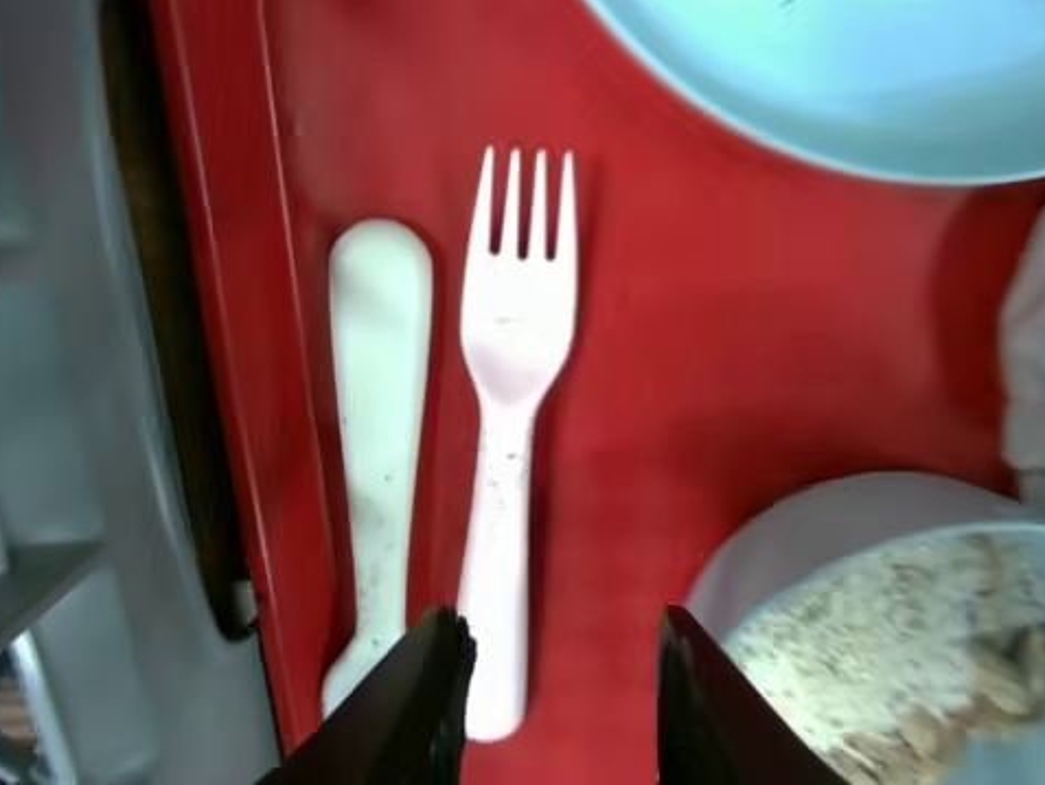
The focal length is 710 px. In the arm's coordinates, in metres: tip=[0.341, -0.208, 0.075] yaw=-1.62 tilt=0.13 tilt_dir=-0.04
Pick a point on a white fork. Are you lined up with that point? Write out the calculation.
White fork: pixel (509, 413)
Spot straight below the gripper: (561, 429)
Offset right in the image ≈ -0.012 m
Offset up in the image ≈ 0.005 m
Image right, in the arm's axes = (cos(yaw), sin(yaw)) = (cos(-1.62), sin(-1.62)) = (-0.049, -0.999)
Image up, in the arm's axes = (-sin(yaw), cos(yaw)) = (0.999, -0.049)
Move = offset right × image right + offset up × image up = -0.012 × (-0.049, -0.999) + 0.005 × (0.999, -0.049) = (0.006, 0.012) m
New position = tip + move = (0.341, -0.208) + (0.006, 0.012) = (0.347, -0.196) m
Length of the move = √(0.006² + 0.012²) = 0.013 m
Lined up (within 0.02 m)? 0.013 < 0.02, so yes
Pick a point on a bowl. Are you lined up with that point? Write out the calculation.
Bowl: pixel (958, 656)
Spot straight below the gripper: (561, 429)
Offset right in the image ≈ 0.103 m
Offset up in the image ≈ -0.057 m
Image right, in the arm's axes = (cos(yaw), sin(yaw)) = (cos(-1.62), sin(-1.62)) = (-0.049, -0.999)
Image up, in the arm's axes = (-sin(yaw), cos(yaw)) = (0.999, -0.049)
Move = offset right × image right + offset up × image up = 0.103 × (-0.049, -0.999) + (-0.057) × (0.999, -0.049) = (-0.062, -0.100) m
New position = tip + move = (0.341, -0.208) + (-0.062, -0.100) = (0.279, -0.308) m
Length of the move = √((-0.062)² + (-0.100)²) = 0.118 m
Lined up (within 0.02 m)? 0.118 ≥ 0.02, so no
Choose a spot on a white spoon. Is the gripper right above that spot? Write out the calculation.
White spoon: pixel (377, 413)
Spot straight below the gripper: (561, 429)
Offset right in the image ≈ -0.041 m
Offset up in the image ≈ 0.007 m
Image right, in the arm's axes = (cos(yaw), sin(yaw)) = (cos(-1.62), sin(-1.62)) = (-0.049, -0.999)
Image up, in the arm's axes = (-sin(yaw), cos(yaw)) = (0.999, -0.049)
Move = offset right × image right + offset up × image up = -0.041 × (-0.049, -0.999) + 0.007 × (0.999, -0.049) = (0.009, 0.041) m
New position = tip + move = (0.341, -0.208) + (0.009, 0.041) = (0.350, -0.167) m
Length of the move = √(0.009² + 0.041²) = 0.042 m
Lined up (within 0.02 m)? 0.042 ≥ 0.02, so no
